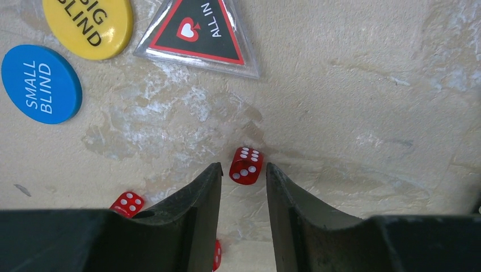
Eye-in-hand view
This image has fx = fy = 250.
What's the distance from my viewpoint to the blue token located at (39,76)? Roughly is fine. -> 15 cm
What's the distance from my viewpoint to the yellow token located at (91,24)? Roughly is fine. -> 14 cm
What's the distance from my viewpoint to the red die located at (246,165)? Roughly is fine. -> 14 cm
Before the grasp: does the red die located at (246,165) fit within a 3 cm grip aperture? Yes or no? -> Yes
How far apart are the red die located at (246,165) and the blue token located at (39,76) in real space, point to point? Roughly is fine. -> 14 cm
